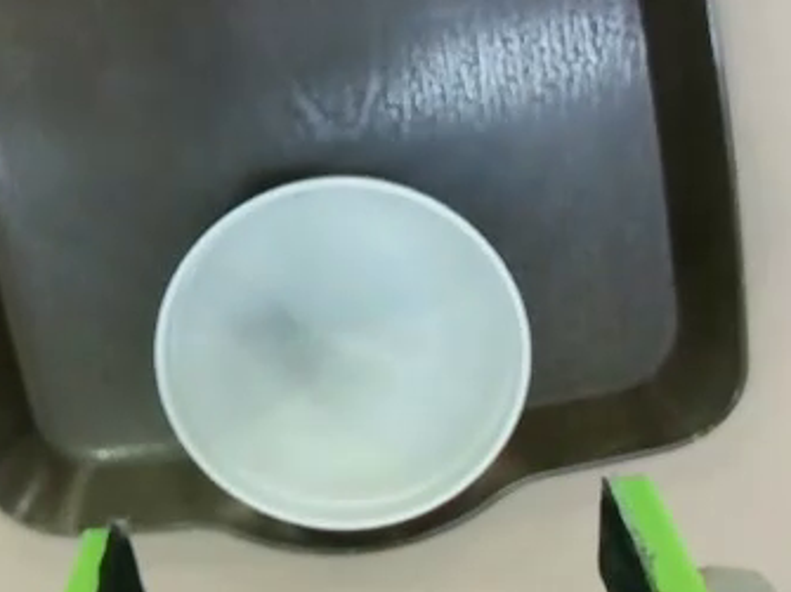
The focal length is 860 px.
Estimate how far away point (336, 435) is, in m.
0.298
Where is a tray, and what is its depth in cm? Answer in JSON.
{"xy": [518, 121], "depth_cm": 29.8}
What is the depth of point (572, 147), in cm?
30.1
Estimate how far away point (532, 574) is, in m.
0.340
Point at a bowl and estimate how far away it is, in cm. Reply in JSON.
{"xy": [343, 350], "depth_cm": 30.1}
